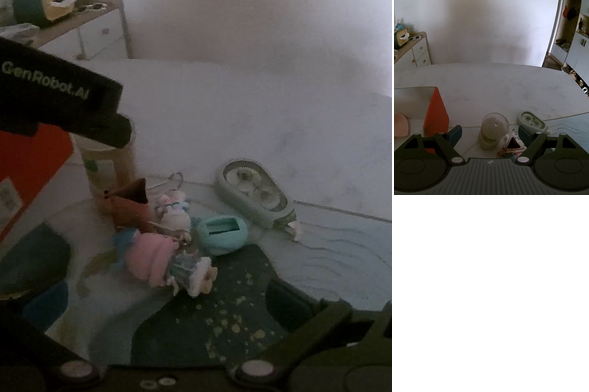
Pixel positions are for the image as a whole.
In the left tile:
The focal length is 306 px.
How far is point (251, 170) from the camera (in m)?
0.263
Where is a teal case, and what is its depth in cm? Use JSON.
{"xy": [221, 234], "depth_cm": 21.1}
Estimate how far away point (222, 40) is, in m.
0.999
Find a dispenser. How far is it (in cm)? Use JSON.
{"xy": [253, 187], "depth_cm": 24.9}
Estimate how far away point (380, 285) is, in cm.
18.3
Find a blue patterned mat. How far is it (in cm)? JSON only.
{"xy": [380, 269], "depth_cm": 19.2}
